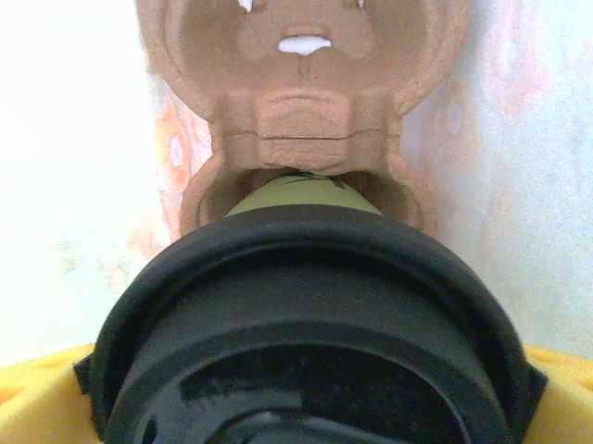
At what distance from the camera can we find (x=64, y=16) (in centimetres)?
17.0

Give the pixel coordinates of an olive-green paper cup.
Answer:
(301, 192)

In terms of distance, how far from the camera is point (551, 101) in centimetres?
15.7

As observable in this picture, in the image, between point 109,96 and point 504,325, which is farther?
point 109,96

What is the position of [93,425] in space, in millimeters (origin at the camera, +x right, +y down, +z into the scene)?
(-45, 46, 81)

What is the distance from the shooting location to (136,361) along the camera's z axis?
6.4cm

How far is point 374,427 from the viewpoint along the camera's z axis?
0.202ft

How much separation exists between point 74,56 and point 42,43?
17 millimetres

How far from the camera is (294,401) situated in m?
0.060

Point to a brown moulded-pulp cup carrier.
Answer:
(306, 55)

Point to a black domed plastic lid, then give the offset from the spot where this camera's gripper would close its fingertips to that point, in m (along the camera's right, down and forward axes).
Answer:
(306, 324), offset (0.001, -0.020, -0.039)

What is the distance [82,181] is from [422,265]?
209 millimetres

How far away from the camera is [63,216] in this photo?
22.6 centimetres

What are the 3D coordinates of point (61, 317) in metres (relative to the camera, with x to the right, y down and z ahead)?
(-0.165, 0.068, 0.258)

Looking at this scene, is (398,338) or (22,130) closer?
(398,338)

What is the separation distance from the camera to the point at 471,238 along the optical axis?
0.192 metres

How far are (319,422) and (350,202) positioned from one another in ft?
0.214

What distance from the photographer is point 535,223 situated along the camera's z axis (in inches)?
7.25

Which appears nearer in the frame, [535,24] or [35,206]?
[535,24]

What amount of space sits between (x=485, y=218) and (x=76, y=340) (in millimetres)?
284
